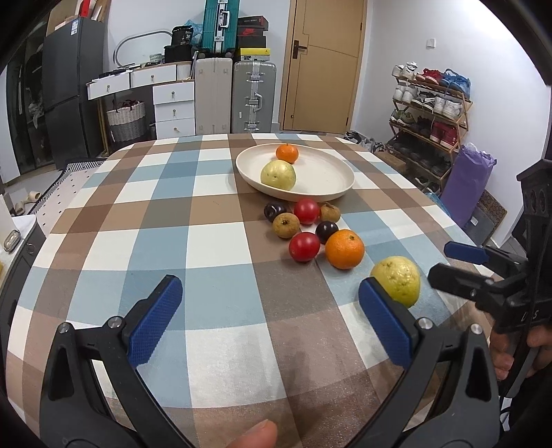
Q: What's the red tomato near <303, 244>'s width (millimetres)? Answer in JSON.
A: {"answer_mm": 37}
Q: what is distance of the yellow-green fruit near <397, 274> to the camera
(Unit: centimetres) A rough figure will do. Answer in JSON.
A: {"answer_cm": 18}
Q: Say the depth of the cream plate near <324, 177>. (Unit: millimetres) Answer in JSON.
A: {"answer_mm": 439}
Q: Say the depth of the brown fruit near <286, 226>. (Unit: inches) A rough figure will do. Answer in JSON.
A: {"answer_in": 11}
